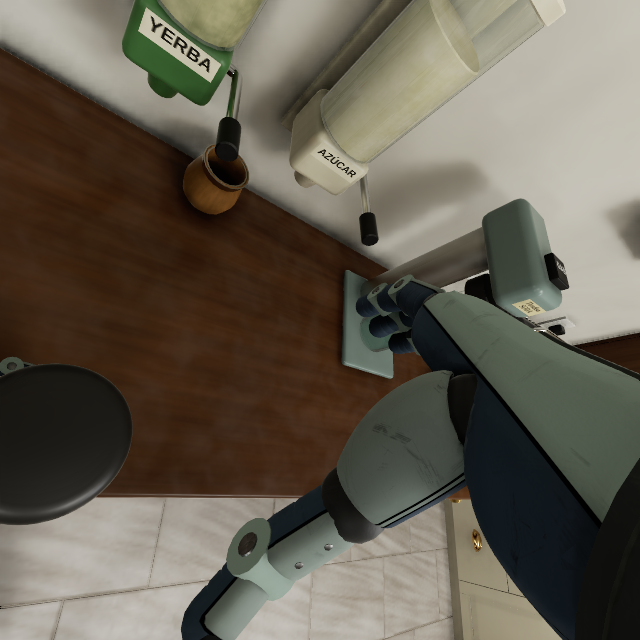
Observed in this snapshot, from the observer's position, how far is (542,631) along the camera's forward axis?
5.209ft

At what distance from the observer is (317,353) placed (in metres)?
0.630

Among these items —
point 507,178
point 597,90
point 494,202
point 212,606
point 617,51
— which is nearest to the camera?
point 212,606

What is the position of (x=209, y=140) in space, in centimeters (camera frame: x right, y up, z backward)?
(-17.1, 27.8, -55.8)

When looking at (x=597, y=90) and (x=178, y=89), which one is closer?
(x=178, y=89)

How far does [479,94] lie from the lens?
47.0cm

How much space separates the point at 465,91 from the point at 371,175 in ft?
0.590

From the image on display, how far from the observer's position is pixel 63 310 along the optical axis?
0.402 meters

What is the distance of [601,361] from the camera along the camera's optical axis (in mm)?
71

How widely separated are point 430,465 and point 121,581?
1.359m

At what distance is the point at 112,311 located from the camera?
0.434 metres

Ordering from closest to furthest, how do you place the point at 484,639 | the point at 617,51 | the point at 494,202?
the point at 617,51
the point at 494,202
the point at 484,639

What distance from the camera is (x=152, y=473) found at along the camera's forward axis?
1.361ft

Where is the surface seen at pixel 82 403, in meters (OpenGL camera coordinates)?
(-0.111, -0.039, -0.169)

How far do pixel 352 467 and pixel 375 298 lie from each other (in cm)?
10.2

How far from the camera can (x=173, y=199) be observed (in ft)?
1.735

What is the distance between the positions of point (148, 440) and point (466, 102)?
0.588 metres

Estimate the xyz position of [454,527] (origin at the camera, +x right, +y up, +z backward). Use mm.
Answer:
(745, -1149, -1996)

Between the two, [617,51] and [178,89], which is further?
[617,51]

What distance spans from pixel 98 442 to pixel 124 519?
3.877ft

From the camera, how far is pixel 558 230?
0.710m

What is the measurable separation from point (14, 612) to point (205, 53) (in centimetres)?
130.2

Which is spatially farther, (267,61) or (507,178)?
(507,178)
